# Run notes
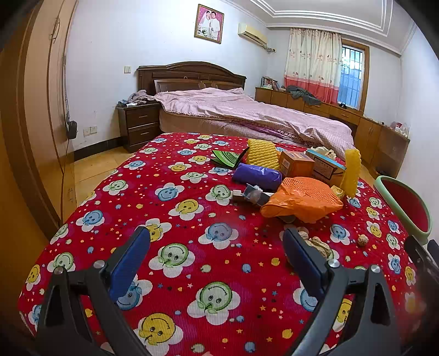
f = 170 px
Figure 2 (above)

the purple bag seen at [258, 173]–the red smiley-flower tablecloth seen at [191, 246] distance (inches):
5.8
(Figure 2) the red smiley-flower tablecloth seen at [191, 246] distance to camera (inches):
6.1
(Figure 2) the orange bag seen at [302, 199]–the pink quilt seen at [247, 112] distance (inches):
46.2
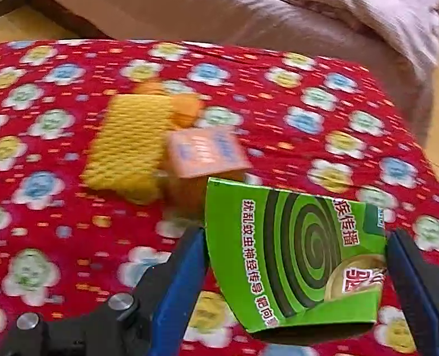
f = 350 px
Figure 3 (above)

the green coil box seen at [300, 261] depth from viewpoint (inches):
4.2
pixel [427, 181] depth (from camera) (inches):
11.7
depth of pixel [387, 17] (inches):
26.1
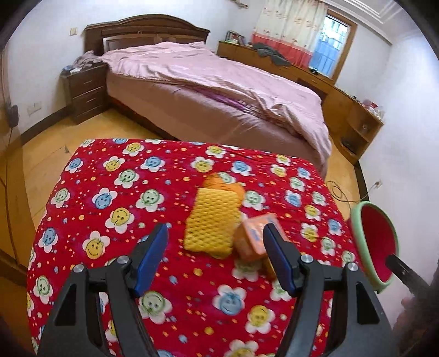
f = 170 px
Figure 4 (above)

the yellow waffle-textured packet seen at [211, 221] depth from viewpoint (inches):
7.8
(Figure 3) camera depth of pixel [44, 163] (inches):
10.5
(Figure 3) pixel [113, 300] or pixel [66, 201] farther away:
pixel [66, 201]
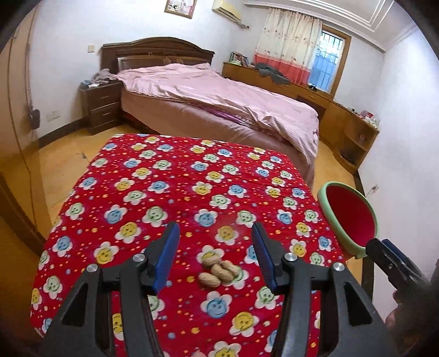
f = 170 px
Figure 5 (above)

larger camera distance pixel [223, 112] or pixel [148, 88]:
pixel [148, 88]
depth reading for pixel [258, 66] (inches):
109.9
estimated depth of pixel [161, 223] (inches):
10.3
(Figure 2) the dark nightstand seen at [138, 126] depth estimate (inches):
62.5
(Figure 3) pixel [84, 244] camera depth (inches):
8.9
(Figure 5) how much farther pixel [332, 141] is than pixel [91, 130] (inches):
41.9
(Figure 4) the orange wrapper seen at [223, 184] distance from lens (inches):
9.7
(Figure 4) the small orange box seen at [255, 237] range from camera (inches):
6.8
